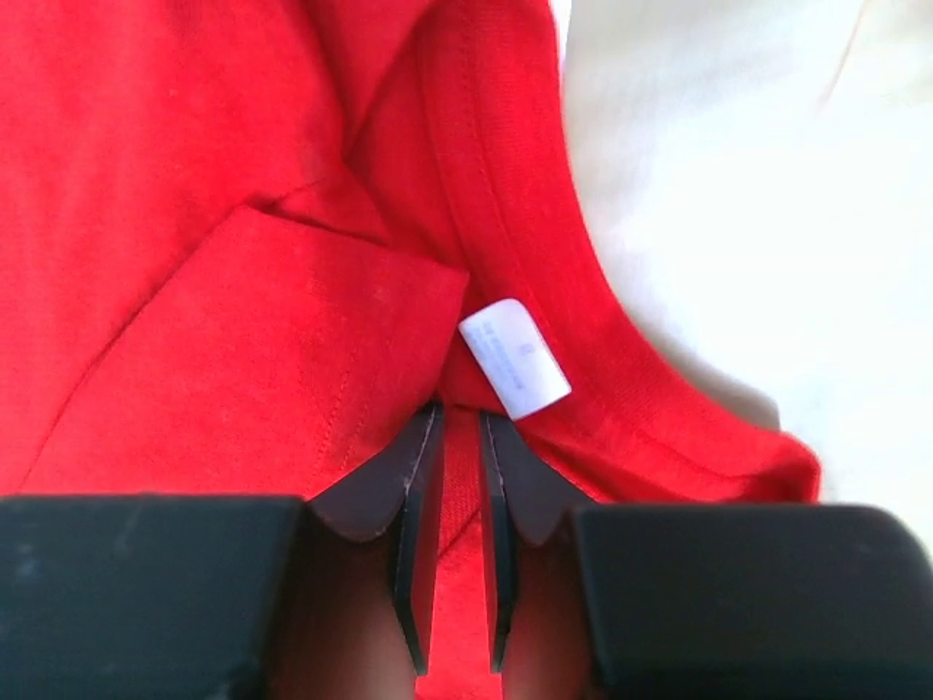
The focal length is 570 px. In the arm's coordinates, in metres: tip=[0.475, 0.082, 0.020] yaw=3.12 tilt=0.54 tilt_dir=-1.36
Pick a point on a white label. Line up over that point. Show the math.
White label: pixel (506, 343)
Where the gripper would land: (457, 418)
Gap right in the picture: about 0.013 m
Gap up in the picture: about 0.025 m
Picture right, in the arm's axes = (cos(yaw), sin(yaw)) = (cos(3.12), sin(3.12)) = (-1.000, 0.022)
Picture up, in the arm's axes = (-sin(yaw), cos(yaw)) = (-0.022, -1.000)
Move = gap right * picture right + gap up * picture up = 0.013 * (-1.000, 0.022) + 0.025 * (-0.022, -1.000) = (-0.014, -0.025) m
Goal = tip + move = (0.475, 0.082) + (-0.014, -0.025) = (0.461, 0.057) m
Distance to move = sqrt((-0.014)^2 + (-0.025)^2) = 0.029 m
Lined up already (within 0.02 m)? 0.029 >= 0.02, so no
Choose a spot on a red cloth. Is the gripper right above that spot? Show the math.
Red cloth: pixel (264, 200)
Where the gripper would land: (457, 418)
Gap right in the picture: about -0.042 m
Gap up in the picture: about 0.055 m
Picture right, in the arm's axes = (cos(yaw), sin(yaw)) = (cos(3.12), sin(3.12)) = (-1.000, 0.022)
Picture up, in the arm's axes = (-sin(yaw), cos(yaw)) = (-0.022, -1.000)
Move = gap right * picture right + gap up * picture up = -0.042 * (-1.000, 0.022) + 0.055 * (-0.022, -1.000) = (0.041, -0.056) m
Goal = tip + move = (0.475, 0.082) + (0.041, -0.056) = (0.516, 0.026) m
Distance to move = sqrt(0.041^2 + (-0.056)^2) = 0.069 m
Lined up (within 0.02 m)? 0.069 >= 0.02, so no
